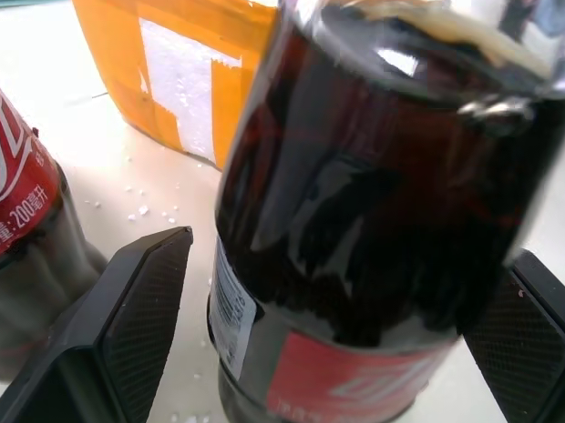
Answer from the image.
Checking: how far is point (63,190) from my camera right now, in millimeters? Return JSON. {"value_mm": 108}
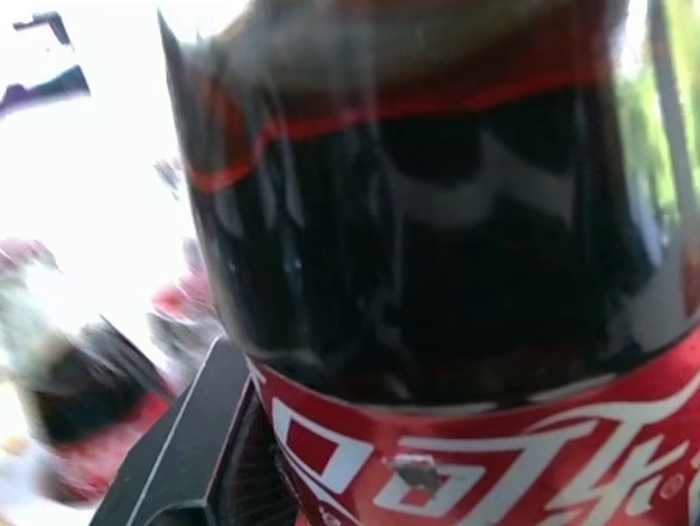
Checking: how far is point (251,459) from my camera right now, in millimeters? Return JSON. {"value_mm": 64}
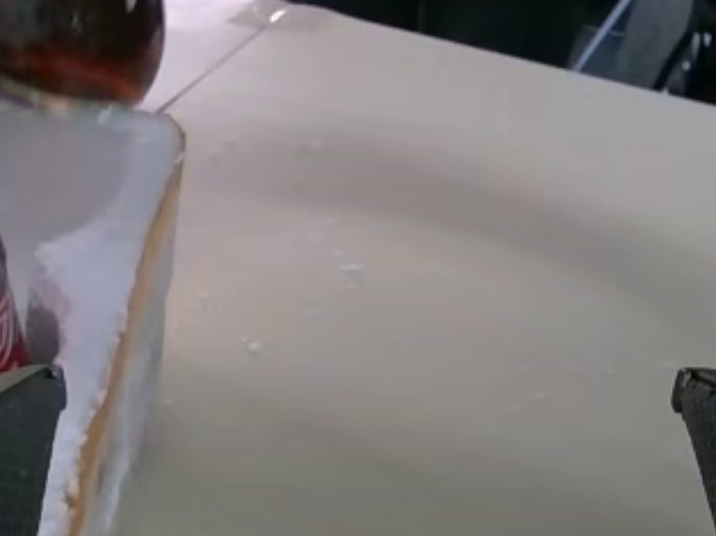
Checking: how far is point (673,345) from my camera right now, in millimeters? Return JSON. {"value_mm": 406}
